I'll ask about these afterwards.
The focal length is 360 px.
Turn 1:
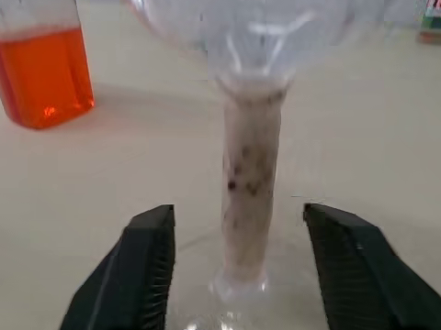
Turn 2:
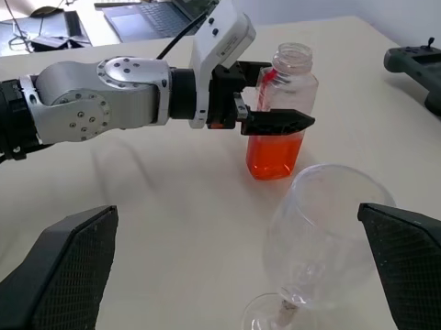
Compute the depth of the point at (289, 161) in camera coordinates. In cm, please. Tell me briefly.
That's 42.6 cm.
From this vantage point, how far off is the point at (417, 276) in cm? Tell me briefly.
Around 7.8 cm.
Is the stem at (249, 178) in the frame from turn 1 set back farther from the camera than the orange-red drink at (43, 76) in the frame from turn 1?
no
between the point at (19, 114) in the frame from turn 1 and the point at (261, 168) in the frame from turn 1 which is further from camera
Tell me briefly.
The farther one is the point at (19, 114) in the frame from turn 1.
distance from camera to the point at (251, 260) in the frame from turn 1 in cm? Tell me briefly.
Maybe 10.9 cm.
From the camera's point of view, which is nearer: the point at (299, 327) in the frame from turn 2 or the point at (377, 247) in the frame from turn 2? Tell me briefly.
The point at (377, 247) in the frame from turn 2, by the look of it.
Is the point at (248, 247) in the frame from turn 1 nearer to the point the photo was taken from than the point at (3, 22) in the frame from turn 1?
yes
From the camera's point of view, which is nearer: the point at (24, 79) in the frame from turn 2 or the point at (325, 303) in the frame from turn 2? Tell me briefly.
Looks like the point at (325, 303) in the frame from turn 2.
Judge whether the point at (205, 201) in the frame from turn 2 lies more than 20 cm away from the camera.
yes
